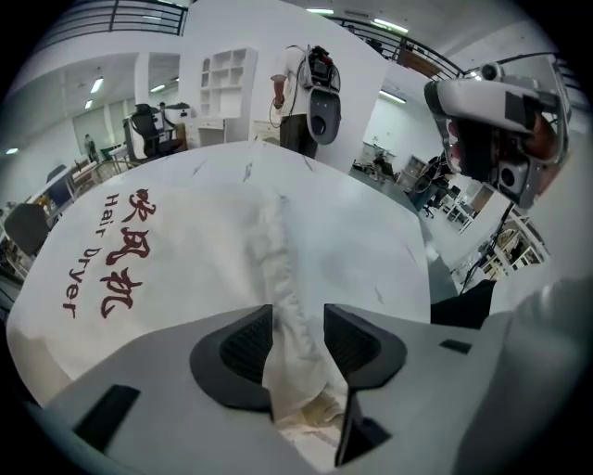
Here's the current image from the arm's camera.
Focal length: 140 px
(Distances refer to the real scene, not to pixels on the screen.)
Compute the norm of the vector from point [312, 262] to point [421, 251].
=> 25.3 centimetres
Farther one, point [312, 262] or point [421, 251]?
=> point [421, 251]
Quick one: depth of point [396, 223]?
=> 29.2 centimetres
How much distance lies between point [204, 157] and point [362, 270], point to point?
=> 46.8 centimetres
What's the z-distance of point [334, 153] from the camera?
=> 201.7 centimetres
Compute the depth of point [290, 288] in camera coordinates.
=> 13.5 centimetres
